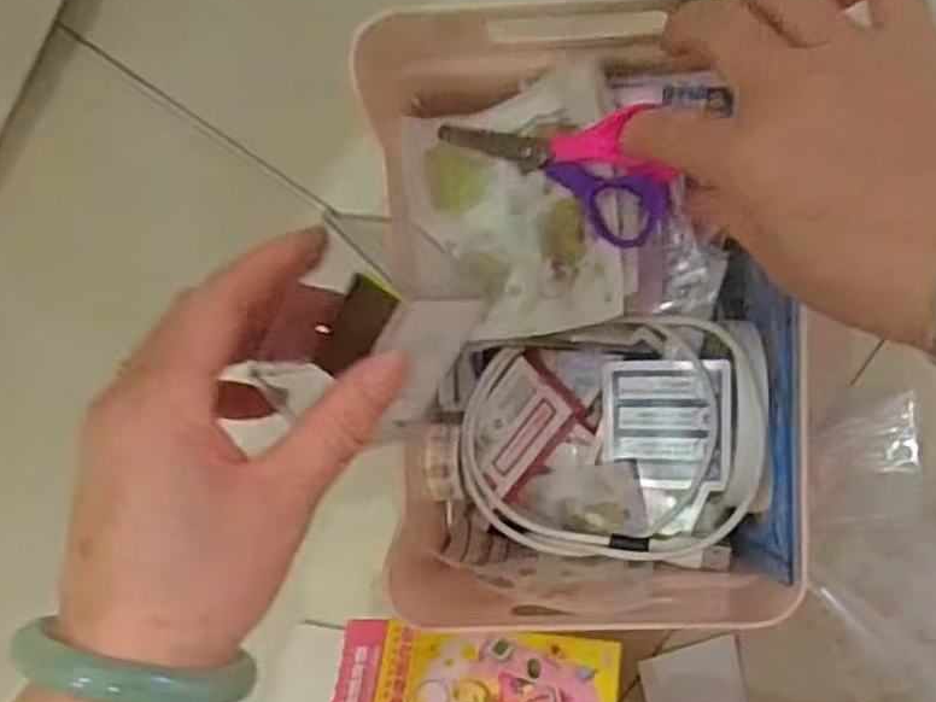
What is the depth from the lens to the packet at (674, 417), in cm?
40.4
